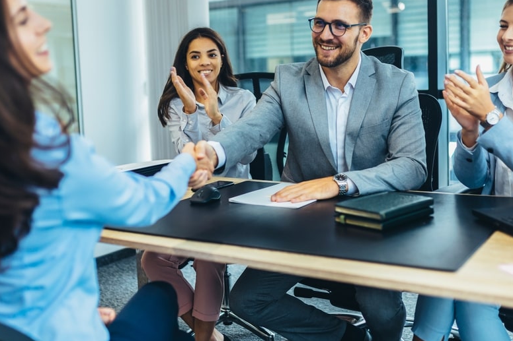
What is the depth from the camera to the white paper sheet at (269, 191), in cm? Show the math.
Edges: (238, 195), (315, 201)
Real size across the view ≈ 24.1 cm
Apparent size = √((315 − 238)² + (201 − 195)²) = 77 px
Focal length ≈ 550 px
Depth = focal length × real size ÷ apparent size = 550 × 24.1 ÷ 77 = 172.1 cm
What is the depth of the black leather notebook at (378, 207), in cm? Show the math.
Edges: (336, 213), (431, 197)
Real size across the view ≈ 24.5 cm
Apparent size = √((431 − 336)² + (213 − 197)²) = 96 px
Depth = focal length × real size ÷ apparent size = 550 × 24.5 ÷ 96 = 140.4 cm
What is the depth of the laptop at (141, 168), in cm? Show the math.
Edges: (117, 168), (171, 161)
Real size across the view ≈ 20.3 cm
Apparent size = √((171 − 117)² + (168 − 161)²) = 54 px
Depth = focal length × real size ÷ apparent size = 550 × 20.3 ÷ 54 = 206.8 cm
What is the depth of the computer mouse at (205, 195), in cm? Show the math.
Edges: (189, 200), (219, 190)
Real size across the view ≈ 9.7 cm
Apparent size = √((219 − 189)² + (200 − 190)²) = 32 px
Depth = focal length × real size ÷ apparent size = 550 × 9.7 ÷ 32 = 166.7 cm
